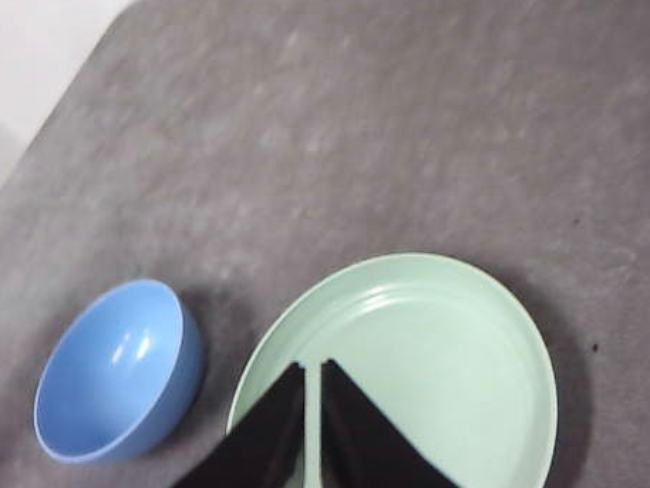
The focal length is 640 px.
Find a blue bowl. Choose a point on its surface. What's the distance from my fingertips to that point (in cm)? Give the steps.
Where the fingertips would meet: at (315, 382), depth ≈ 12.3 cm
Blue bowl: at (115, 370), depth ≈ 50.6 cm
Forward = object depth - fingertip depth = 50.6 - 12.3 = 38.3 cm
Right of the fingertips ≈ -15.4 cm
Down from the fingertips ≈ 8.2 cm
Straight-line distance = √(forward² + right² + down²) = √(38.3² + (-15.4)² + 8.2²) = 42.1 cm
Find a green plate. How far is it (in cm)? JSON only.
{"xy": [440, 359], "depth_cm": 37.9}
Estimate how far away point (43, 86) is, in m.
1.12
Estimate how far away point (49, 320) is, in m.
0.63
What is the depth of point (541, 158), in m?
0.42
